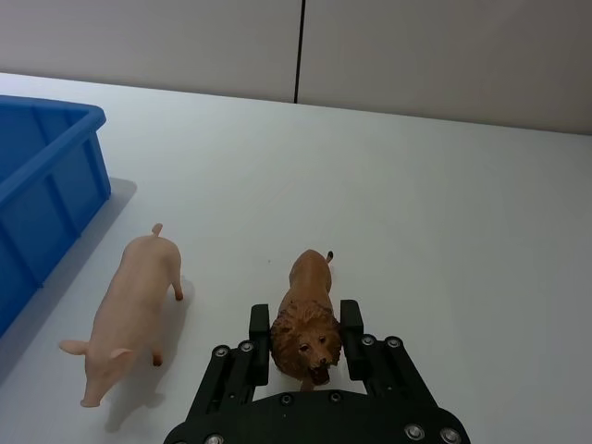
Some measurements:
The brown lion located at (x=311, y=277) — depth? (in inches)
About 7.0 inches.
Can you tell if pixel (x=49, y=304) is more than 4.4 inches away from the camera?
Yes
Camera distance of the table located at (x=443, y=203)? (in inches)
I'd estimate 13.3 inches.
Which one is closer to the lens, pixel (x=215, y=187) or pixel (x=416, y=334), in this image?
Pixel (x=416, y=334), it seems.
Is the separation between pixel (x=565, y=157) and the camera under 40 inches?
Yes
